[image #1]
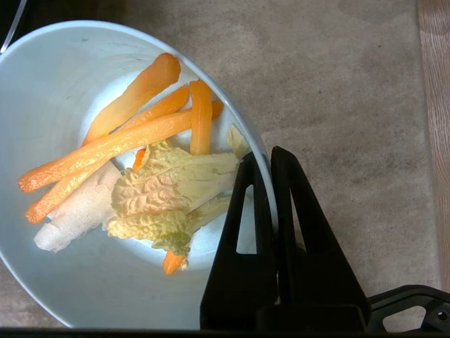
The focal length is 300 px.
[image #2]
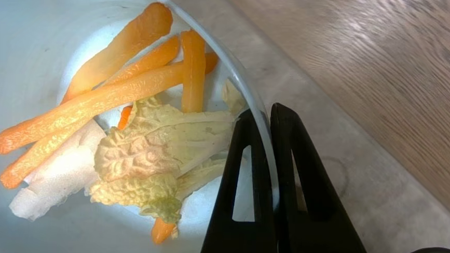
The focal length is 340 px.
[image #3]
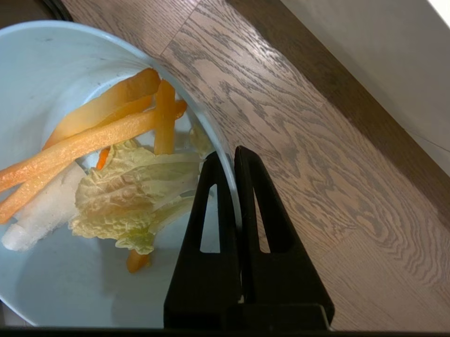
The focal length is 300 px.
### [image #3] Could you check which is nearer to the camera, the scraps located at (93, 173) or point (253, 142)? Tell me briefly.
The scraps located at (93, 173) are closer to the camera.

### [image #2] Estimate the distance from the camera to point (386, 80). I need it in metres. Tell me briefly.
Depth: 0.670 m.

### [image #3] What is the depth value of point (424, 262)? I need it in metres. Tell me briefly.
Estimated at 0.795 m.

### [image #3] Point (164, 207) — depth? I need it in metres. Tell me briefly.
I'd estimate 0.133 m.

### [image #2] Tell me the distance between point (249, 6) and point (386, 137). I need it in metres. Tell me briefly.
The distance is about 0.397 m.

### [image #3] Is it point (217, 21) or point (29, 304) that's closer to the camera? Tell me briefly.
I'd say point (29, 304).

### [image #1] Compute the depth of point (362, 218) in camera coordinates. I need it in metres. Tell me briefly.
The camera is 0.761 m from point (362, 218).

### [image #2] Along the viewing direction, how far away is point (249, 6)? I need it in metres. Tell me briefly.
About 0.698 m from the camera.

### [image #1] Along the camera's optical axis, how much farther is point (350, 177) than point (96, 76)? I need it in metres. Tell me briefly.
Looks like 0.601 m.

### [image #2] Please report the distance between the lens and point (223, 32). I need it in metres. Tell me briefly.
Depth: 0.715 m.

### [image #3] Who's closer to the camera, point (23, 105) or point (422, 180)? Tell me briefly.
point (23, 105)

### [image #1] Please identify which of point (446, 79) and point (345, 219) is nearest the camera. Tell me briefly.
That's point (446, 79).

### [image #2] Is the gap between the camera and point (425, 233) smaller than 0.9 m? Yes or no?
Yes

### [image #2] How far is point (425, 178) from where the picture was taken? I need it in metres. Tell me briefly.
Roughly 0.687 m.

